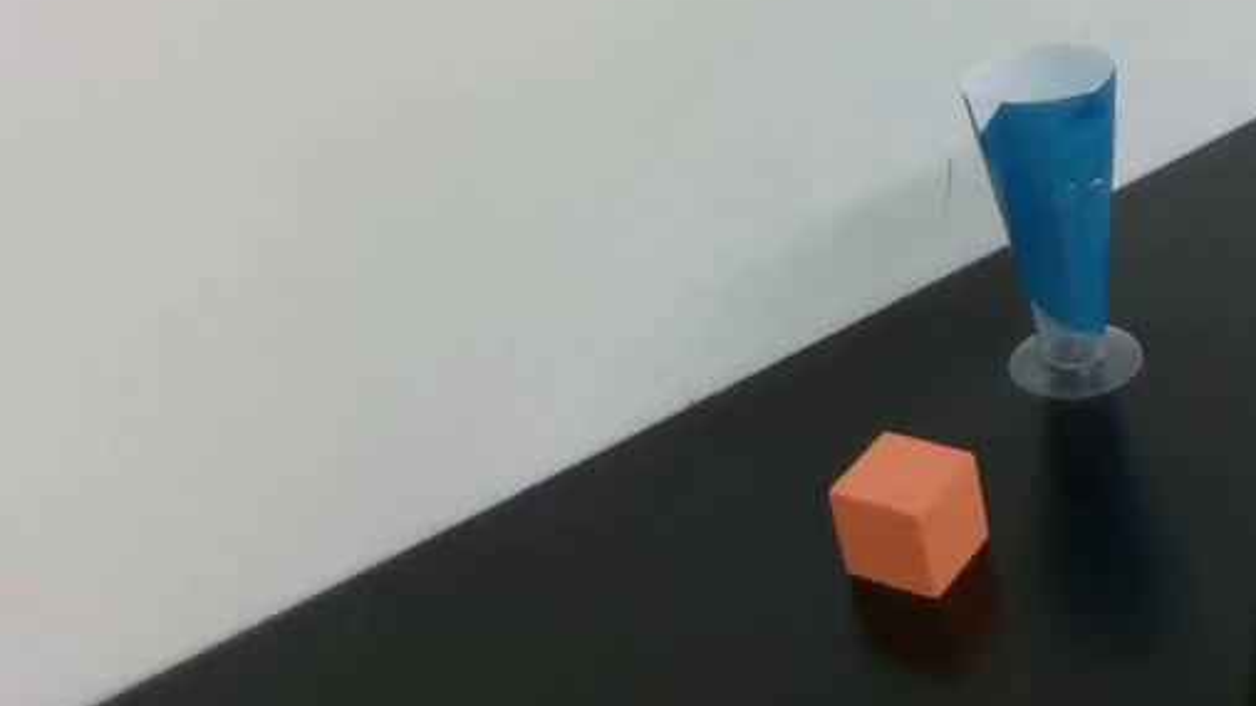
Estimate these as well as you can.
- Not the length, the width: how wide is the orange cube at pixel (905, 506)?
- 6.1 centimetres
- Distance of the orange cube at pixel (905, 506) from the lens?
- 50.6 centimetres
